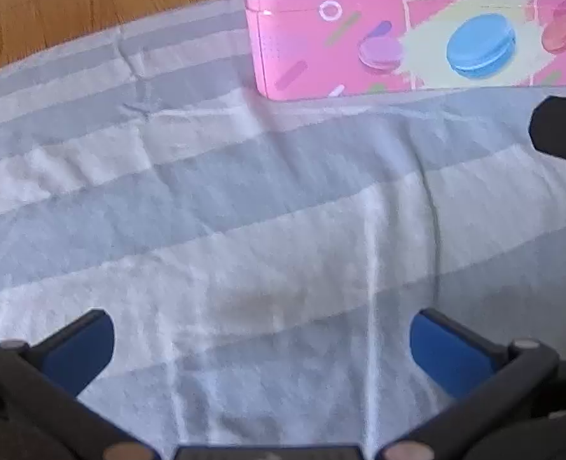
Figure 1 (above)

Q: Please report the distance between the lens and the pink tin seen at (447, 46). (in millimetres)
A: approximately 263 mm
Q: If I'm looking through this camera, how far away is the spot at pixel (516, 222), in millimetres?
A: approximately 206 mm
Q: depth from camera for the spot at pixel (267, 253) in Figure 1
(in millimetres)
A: approximately 206 mm
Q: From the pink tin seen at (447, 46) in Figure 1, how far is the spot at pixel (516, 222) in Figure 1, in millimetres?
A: approximately 123 mm
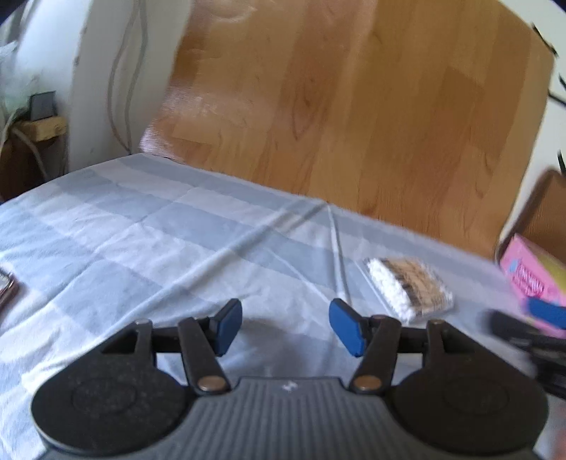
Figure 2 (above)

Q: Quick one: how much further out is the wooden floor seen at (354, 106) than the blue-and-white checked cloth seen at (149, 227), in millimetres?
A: approximately 173 mm
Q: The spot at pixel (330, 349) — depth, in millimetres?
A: approximately 157 mm
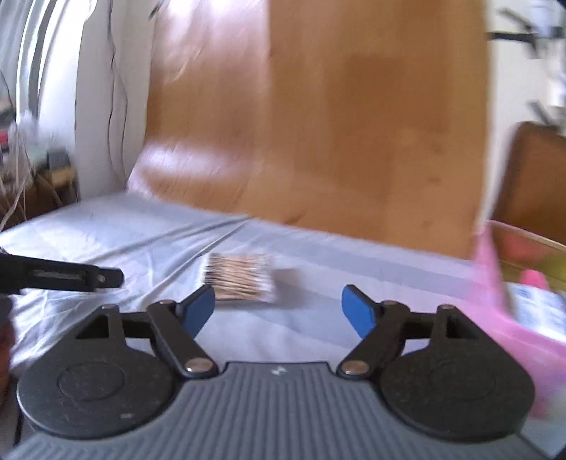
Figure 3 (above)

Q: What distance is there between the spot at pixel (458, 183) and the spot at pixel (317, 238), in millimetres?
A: approximately 264 mm
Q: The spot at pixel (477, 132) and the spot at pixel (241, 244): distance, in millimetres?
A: approximately 418 mm
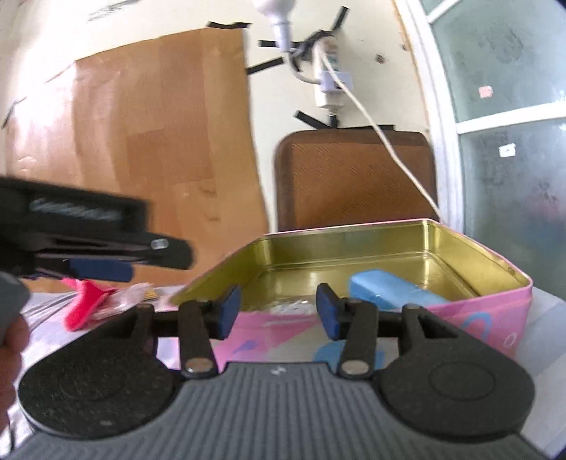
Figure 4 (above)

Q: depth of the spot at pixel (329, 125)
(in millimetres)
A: approximately 481 mm
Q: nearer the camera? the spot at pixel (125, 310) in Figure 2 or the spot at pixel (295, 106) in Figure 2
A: the spot at pixel (125, 310) in Figure 2
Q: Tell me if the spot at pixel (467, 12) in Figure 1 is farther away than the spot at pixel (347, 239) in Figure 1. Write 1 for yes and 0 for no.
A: 1
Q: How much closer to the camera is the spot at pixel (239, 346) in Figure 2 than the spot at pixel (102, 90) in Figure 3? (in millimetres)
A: 376 mm
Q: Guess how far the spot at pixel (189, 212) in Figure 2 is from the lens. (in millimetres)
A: approximately 258 mm
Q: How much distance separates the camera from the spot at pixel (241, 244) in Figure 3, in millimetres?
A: approximately 339 mm
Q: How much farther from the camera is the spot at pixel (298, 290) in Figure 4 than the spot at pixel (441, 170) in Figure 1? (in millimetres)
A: 139 mm
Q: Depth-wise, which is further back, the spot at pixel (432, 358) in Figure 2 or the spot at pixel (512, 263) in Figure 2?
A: the spot at pixel (512, 263) in Figure 2
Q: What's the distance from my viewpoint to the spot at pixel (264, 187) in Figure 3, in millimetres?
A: approximately 486 mm
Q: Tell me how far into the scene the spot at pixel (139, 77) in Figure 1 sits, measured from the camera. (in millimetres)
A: approximately 339 mm
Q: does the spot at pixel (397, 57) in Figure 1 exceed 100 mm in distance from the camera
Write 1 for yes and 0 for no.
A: 1
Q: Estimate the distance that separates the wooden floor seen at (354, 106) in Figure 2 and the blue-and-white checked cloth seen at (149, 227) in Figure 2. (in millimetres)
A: approximately 363 mm
